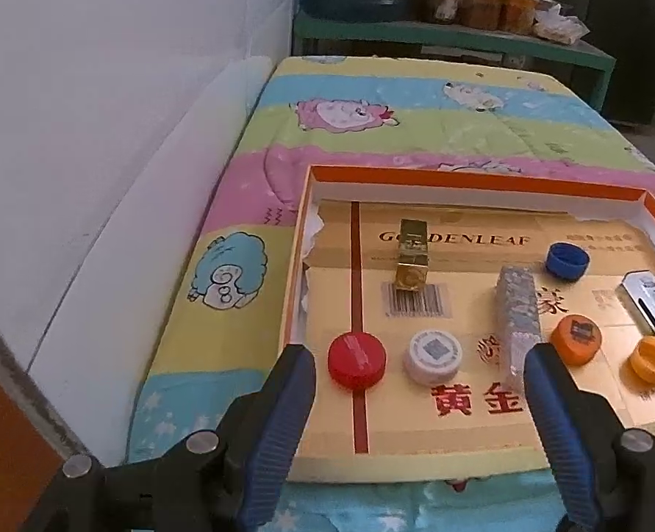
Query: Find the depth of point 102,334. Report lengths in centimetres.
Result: 19.7 centimetres
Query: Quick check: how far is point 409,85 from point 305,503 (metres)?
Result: 0.560 metres
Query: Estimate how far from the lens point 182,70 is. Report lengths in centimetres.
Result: 28.7 centimetres
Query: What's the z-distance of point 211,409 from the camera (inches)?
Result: 8.5 inches
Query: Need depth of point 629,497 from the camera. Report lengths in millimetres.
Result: 57 millimetres
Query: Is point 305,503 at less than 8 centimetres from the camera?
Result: no
